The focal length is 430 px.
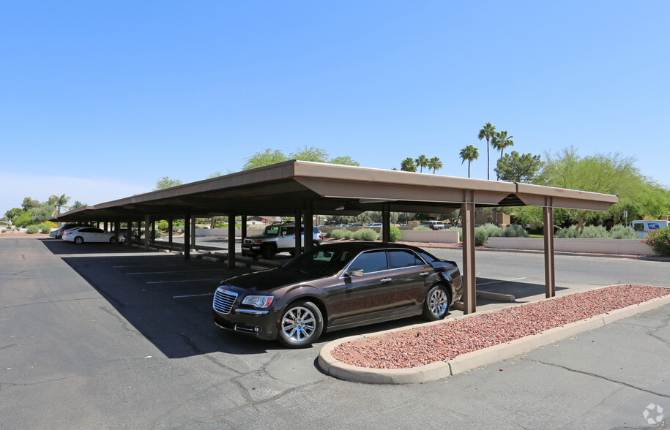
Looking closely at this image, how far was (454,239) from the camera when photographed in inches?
1438

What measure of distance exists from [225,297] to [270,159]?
35010 mm

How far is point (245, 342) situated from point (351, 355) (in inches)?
76.6

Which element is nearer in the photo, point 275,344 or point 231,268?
point 275,344

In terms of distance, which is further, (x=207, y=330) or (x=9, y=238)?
(x=9, y=238)

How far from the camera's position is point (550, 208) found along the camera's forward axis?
35.9ft

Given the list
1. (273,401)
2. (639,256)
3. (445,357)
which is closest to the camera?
(273,401)

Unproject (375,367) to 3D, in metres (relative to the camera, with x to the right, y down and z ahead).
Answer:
(0.49, 1.84, 5.21)

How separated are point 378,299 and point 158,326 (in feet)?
13.1

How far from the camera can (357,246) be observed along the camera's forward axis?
791cm

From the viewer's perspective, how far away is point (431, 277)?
8.17 m

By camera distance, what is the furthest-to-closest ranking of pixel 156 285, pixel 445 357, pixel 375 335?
pixel 156 285, pixel 375 335, pixel 445 357

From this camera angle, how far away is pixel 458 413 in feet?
13.8

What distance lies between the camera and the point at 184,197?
1284cm

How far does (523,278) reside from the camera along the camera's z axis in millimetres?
14875

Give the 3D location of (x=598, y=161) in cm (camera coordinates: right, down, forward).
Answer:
(2029, -409, 3322)

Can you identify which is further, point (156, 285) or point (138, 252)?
point (138, 252)

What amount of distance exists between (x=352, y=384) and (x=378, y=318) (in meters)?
2.40

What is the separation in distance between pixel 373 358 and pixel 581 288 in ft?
29.0

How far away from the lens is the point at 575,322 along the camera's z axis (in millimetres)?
7383

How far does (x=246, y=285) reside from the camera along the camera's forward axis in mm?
6801

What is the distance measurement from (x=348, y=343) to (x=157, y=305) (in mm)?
5579

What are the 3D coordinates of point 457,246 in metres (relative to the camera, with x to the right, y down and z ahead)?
(9.47, 2.41, 33.41)
